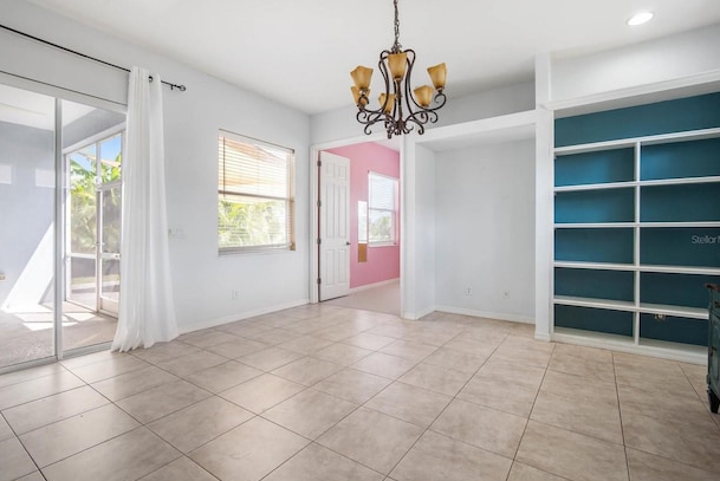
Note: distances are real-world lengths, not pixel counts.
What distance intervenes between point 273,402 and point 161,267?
7.02 ft

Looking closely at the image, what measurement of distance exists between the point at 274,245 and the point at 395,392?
3300 millimetres

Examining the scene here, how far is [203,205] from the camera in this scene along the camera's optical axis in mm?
4116

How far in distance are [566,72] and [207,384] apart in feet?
15.0

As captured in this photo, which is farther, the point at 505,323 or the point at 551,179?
the point at 505,323

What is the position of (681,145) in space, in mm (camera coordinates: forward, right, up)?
(3286, 3133, 922)

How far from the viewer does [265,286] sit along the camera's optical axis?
490 centimetres

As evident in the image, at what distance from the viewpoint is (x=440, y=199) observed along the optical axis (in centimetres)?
506

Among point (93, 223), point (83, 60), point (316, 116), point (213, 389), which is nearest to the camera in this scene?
point (213, 389)

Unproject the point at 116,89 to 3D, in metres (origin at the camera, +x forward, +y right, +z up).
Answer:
(3.34, -2.44, 1.51)

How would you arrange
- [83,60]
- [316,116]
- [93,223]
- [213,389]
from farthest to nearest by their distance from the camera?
[316,116]
[93,223]
[83,60]
[213,389]

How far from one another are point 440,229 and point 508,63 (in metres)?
2.29

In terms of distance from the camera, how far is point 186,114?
3914 mm

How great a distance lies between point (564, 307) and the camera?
12.9 ft

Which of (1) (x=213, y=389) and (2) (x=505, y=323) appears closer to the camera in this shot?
(1) (x=213, y=389)

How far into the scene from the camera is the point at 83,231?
365 centimetres

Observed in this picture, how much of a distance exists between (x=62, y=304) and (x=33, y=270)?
406 mm

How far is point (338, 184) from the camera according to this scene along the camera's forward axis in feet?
20.0

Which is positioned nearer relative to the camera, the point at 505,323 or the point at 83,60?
the point at 83,60

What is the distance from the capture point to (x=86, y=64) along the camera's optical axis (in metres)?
3.14

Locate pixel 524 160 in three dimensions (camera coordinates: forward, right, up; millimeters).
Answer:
(4388, 2142, 1050)

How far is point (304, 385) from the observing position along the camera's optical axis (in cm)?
259

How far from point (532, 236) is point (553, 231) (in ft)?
2.40
